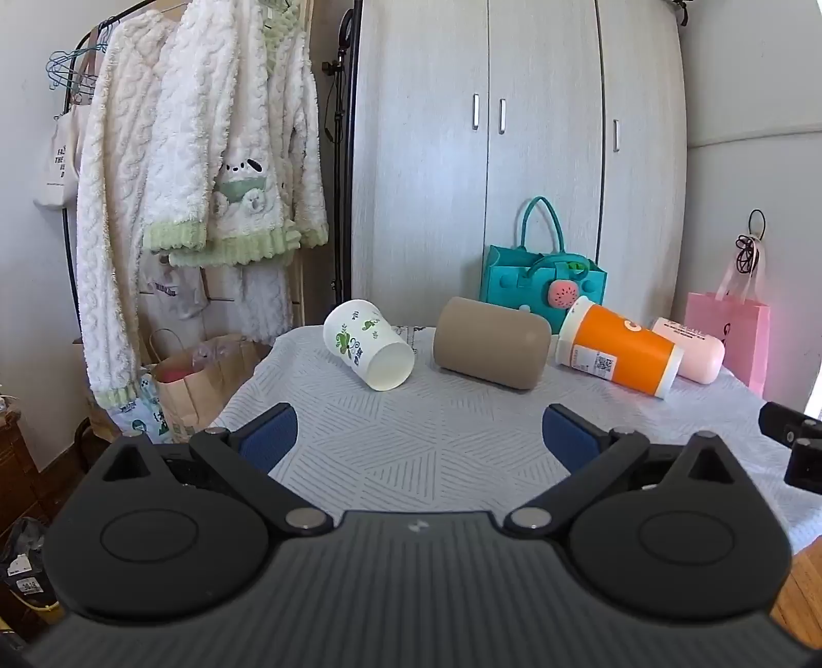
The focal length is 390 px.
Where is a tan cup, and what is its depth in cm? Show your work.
Location: (486, 341)
Endpoints: (437, 326), (546, 357)
Apparent size = sqrt((546 - 437)^2 + (357 - 326)^2) = 113 px
Physical size ≈ 11.0 cm
Distance from the camera = focal length * physical size / apparent size = 390 * 11.0 / 113 = 38.0 cm
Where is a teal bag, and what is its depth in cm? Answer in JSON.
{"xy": [518, 277], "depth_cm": 83.2}
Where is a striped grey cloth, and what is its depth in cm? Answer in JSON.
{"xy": [443, 441], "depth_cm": 28.4}
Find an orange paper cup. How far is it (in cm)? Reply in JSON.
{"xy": [597, 341], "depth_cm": 37.1}
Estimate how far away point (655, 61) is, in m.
0.847
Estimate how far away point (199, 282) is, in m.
1.094
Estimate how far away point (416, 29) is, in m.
0.814
